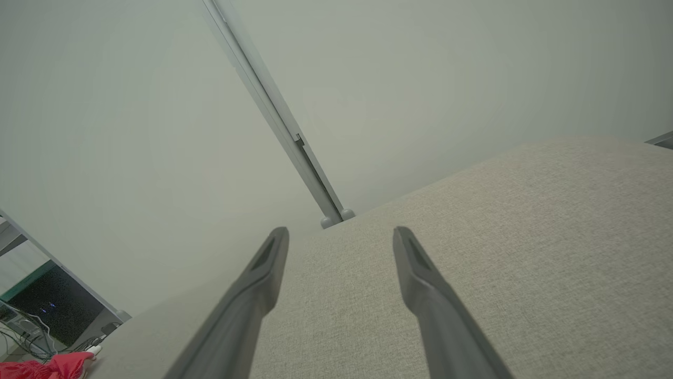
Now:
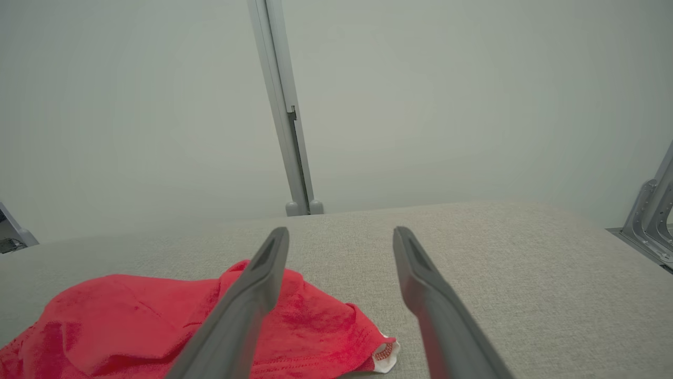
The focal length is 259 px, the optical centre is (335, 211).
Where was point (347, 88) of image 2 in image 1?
[338, 99]
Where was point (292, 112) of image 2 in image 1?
[299, 140]
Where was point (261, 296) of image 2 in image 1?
on the gripper
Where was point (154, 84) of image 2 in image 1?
[182, 157]
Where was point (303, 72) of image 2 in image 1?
[295, 101]
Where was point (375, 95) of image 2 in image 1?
[365, 96]
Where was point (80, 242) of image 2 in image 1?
[163, 303]
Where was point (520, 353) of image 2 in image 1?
[549, 283]
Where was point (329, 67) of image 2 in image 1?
[316, 88]
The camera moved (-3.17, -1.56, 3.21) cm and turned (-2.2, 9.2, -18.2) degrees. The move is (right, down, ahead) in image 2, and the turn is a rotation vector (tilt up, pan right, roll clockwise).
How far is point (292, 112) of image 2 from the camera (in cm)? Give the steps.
Same point in image 1: (299, 140)
Lens distortion: small
Without the rotation = (299, 140) rotated by (2.2, -9.2, 18.2) degrees = (282, 112)
Parallax in x = 282 - 292 = -10 px
Pixels from centre = 282 - 335 = -53 px
Depth = (focal length * move right - pixels from centre * move ahead) / parallax = (259 * (-3.17) - (-53) * 3.21) / (-10) = (-821.03 - (-170.13)) / (-10) = -650.9 / (-10) = 65.1 cm
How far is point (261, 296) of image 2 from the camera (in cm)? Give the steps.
Same point in image 1: it moves with the camera, so can't triangulate
Depth ≈ 7.7 cm
